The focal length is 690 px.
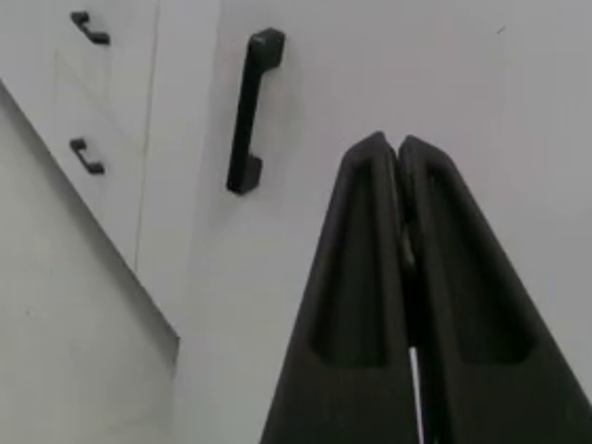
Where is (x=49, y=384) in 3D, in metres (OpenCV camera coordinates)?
(-0.344, 0.226, 1.010)

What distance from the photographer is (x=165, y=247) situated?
102.5 cm

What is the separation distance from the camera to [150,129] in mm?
989

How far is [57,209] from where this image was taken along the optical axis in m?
1.334

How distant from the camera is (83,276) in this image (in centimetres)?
119.7

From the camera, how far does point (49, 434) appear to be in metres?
0.946

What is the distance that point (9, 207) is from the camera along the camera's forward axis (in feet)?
4.339

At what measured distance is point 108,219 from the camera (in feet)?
3.969

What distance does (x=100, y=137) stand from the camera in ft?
3.840

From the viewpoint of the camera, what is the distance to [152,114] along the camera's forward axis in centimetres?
96.9
